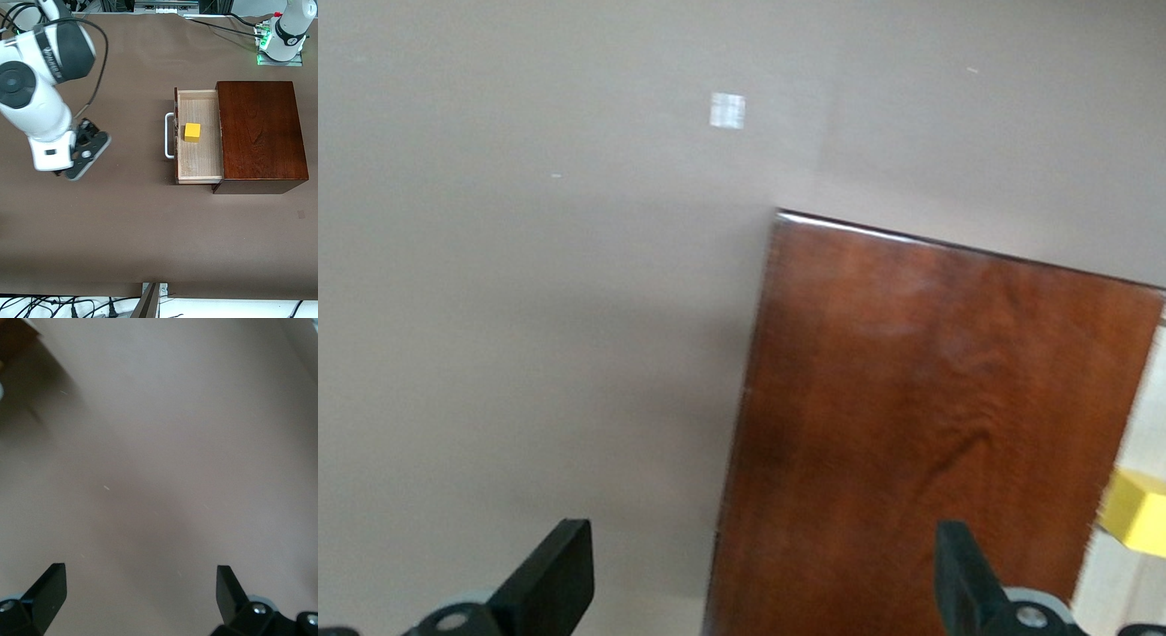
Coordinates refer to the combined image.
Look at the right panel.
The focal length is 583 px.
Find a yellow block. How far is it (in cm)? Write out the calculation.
Pixel: (1150, 515)
Endpoints: (1131, 550), (1162, 481)
Size in pixels = sqrt((1162 - 1131)^2 + (550 - 481)^2) = 76 px
Actual size ≈ 6.3 cm
Depth = focal length * actual size / size in pixels = 583 * 6.3 / 76 = 48.3 cm
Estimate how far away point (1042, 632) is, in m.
0.100
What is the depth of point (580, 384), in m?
0.568
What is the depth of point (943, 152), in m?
0.550
